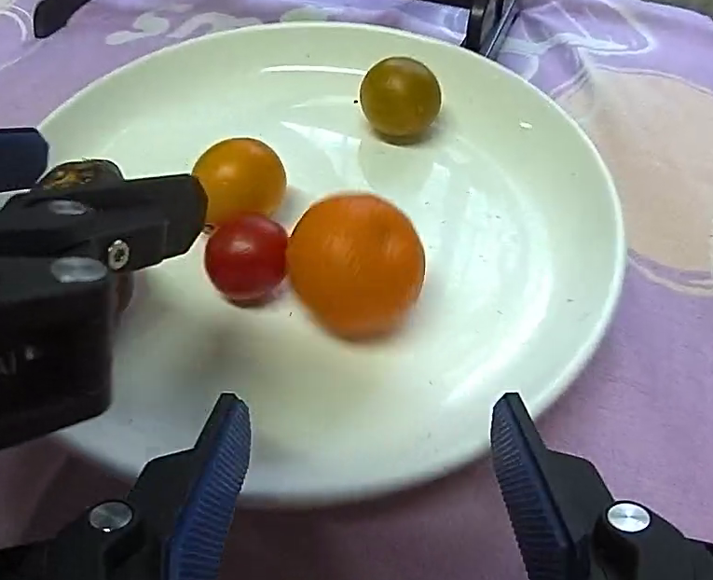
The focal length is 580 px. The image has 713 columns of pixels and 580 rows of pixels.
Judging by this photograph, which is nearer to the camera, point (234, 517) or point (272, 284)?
point (234, 517)

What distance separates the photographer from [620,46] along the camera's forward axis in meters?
0.330

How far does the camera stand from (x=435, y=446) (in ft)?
0.481

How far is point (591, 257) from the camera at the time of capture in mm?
194

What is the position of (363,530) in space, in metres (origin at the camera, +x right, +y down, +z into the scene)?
(0.002, 0.072, 0.161)

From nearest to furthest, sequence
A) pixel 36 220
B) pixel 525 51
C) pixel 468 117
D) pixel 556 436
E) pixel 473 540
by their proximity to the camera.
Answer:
pixel 36 220, pixel 473 540, pixel 556 436, pixel 468 117, pixel 525 51

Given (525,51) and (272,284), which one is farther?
(525,51)

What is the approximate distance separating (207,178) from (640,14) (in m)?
0.350

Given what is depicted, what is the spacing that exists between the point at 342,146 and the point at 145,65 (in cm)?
11.5

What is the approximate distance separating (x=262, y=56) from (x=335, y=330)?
171mm

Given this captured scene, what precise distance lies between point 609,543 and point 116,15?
1.503 feet

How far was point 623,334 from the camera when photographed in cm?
20.2

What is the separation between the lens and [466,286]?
0.691ft

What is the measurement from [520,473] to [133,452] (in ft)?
0.343

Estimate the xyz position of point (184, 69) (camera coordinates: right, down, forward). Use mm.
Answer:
(-92, -115, 278)

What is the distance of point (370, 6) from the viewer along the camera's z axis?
0.361m

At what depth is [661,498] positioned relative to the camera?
6.34 inches

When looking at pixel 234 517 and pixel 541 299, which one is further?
pixel 541 299

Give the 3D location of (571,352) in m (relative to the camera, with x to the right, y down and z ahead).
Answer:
(0.063, 0.019, 0.160)

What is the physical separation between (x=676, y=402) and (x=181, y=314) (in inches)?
7.22

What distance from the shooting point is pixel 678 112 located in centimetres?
27.7

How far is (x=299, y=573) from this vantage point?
0.152 meters

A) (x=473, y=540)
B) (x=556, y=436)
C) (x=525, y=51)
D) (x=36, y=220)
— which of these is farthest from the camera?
(x=525, y=51)
